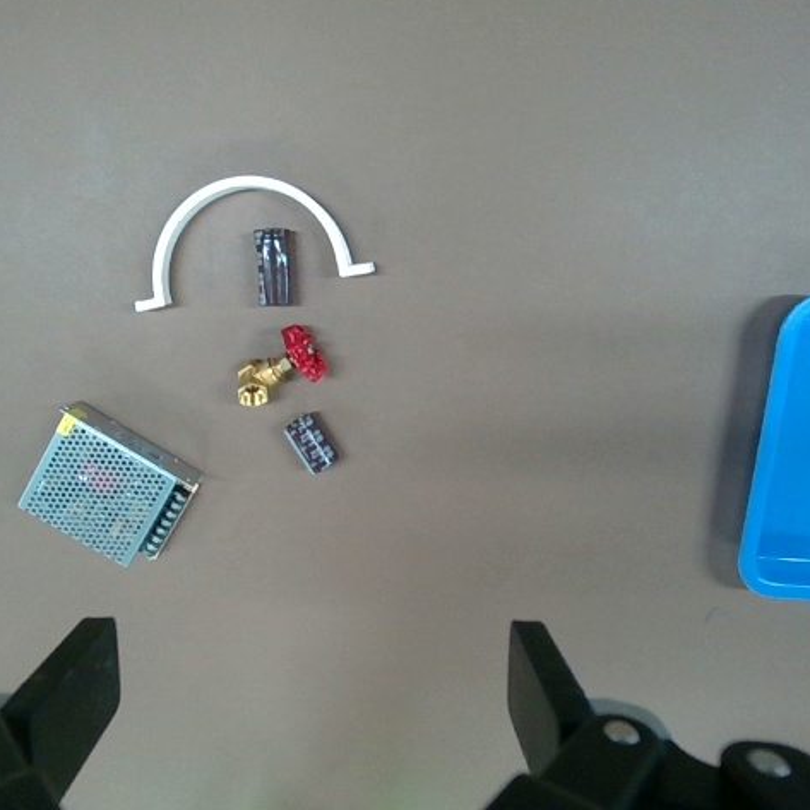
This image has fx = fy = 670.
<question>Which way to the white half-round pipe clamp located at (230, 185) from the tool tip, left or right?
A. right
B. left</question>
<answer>B</answer>
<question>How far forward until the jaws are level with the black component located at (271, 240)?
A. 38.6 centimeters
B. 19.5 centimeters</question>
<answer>A</answer>
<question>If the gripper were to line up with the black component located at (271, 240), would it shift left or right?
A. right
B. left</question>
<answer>B</answer>
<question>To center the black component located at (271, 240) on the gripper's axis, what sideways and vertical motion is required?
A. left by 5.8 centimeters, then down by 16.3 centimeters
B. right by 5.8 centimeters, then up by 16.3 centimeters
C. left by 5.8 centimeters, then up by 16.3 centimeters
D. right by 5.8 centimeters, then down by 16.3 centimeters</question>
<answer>C</answer>
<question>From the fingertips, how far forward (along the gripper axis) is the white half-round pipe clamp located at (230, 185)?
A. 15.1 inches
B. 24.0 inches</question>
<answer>A</answer>
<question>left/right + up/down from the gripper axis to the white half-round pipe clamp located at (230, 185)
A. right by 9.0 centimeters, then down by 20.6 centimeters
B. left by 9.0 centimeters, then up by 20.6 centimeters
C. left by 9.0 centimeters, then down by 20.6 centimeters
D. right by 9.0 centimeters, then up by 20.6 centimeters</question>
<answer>B</answer>
